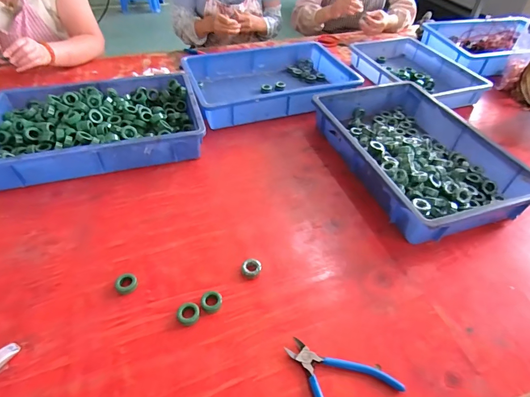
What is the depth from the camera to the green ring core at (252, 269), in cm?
53.6
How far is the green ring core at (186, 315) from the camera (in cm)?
48.0
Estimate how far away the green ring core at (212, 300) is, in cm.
49.3
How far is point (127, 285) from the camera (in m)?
0.507
